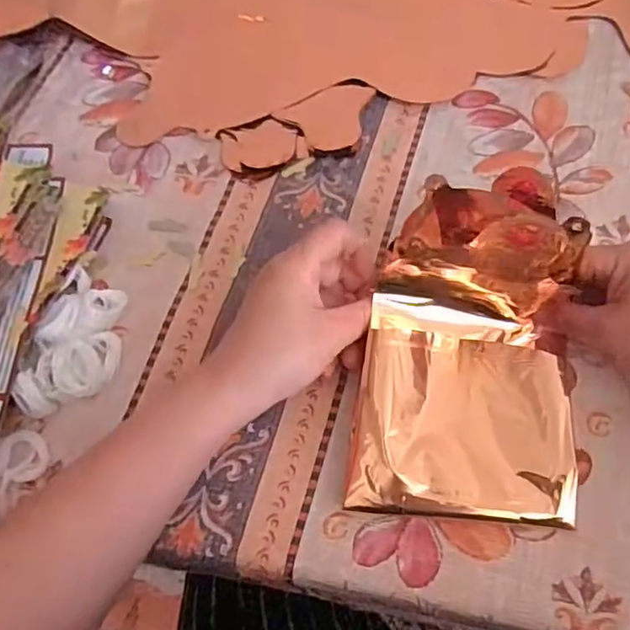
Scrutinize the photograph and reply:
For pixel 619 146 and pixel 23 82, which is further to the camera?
pixel 23 82

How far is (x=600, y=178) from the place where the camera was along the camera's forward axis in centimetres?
41.5

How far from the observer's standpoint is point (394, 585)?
314 millimetres

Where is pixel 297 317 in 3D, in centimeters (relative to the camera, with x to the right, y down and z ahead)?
(-0.8, 0.2, 32.9)

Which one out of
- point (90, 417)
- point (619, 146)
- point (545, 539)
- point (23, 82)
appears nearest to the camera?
point (545, 539)

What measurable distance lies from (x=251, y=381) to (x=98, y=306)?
13.9cm

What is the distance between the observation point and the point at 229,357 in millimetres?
325

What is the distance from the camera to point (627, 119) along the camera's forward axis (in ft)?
1.412

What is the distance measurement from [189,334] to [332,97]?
0.225 metres

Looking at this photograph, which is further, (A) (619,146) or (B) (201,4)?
(B) (201,4)

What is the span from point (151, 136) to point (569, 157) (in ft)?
1.053

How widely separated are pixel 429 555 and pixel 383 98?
34.4 centimetres

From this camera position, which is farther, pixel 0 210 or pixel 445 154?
pixel 445 154

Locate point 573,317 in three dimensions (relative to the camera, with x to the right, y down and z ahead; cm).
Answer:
(15.3, 0.2, 33.0)

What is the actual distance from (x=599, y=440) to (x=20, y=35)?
0.534 m

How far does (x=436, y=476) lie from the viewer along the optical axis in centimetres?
32.5

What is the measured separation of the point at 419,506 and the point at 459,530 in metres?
0.028

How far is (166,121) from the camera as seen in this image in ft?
1.585

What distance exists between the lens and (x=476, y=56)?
48.2 centimetres

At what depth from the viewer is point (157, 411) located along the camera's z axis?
319 millimetres

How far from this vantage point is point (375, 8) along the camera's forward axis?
520 millimetres

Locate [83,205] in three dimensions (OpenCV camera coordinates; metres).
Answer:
(-0.154, -0.073, 0.425)

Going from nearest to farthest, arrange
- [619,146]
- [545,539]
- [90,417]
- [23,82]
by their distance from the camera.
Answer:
[545,539] → [90,417] → [619,146] → [23,82]
